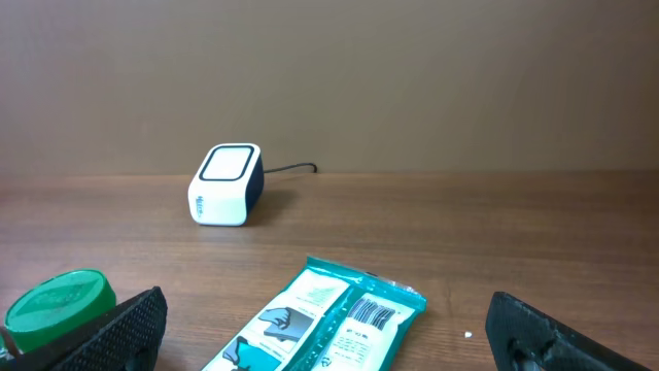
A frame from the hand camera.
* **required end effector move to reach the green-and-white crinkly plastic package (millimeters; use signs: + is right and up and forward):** (3, -163, 142)
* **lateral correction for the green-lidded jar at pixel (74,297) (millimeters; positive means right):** -193
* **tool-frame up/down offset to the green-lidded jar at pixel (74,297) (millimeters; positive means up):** -113
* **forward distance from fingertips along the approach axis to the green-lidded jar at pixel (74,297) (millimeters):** 121
